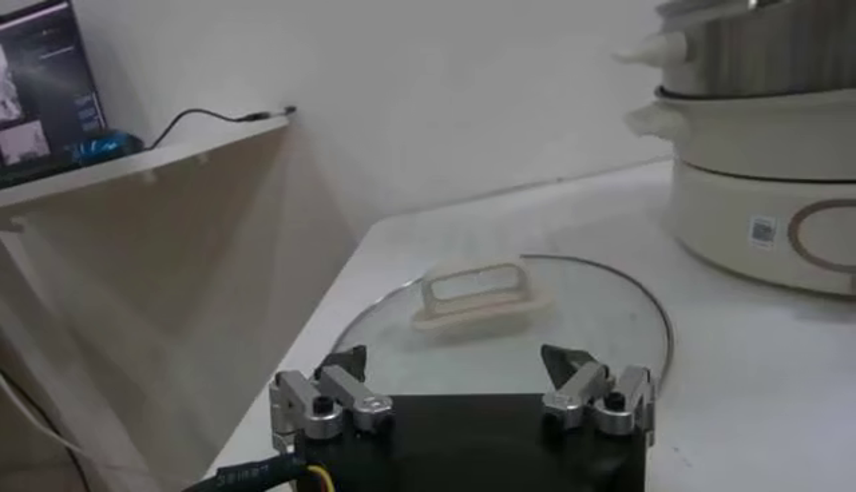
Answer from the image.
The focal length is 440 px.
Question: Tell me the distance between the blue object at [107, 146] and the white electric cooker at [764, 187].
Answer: Approx. 25.9 inches.

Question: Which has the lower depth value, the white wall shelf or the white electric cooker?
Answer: The white electric cooker.

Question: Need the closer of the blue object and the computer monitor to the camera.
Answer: The blue object.

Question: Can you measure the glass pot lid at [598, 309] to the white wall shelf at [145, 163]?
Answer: Approx. 18.4 inches.

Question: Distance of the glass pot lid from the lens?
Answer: Approx. 14.5 inches.

